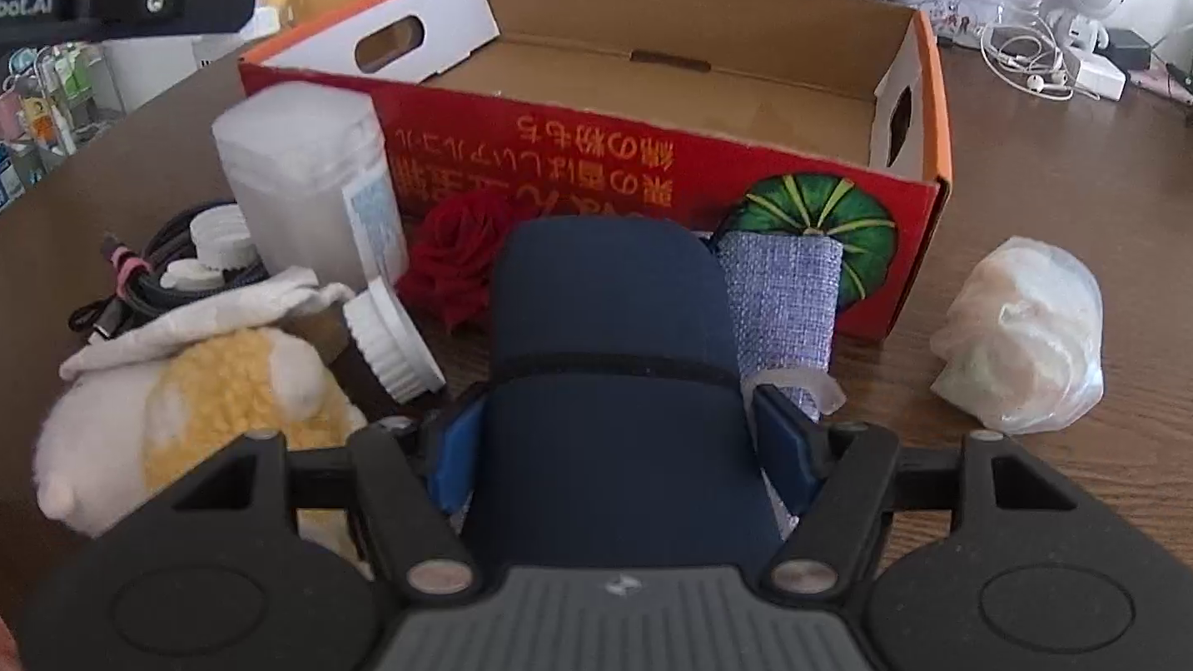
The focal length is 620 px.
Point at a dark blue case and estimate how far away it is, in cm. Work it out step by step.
Position in the image: (614, 314)
Endpoints: (488, 390), (741, 394)
Span in the image = √((741 − 488)² + (394 − 390)²) = 253 px
True span ≈ 5.4 cm
Distance from the camera = focal length × true span ÷ span in the image = 620 × 5.4 ÷ 253 = 13.2 cm
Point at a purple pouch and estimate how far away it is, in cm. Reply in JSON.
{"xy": [781, 298], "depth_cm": 17.8}
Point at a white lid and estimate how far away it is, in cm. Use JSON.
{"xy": [391, 339], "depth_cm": 17.4}
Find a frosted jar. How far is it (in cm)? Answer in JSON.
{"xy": [307, 171], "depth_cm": 17.4}
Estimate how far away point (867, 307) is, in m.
0.206
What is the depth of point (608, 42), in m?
0.432
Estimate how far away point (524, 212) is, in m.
0.240
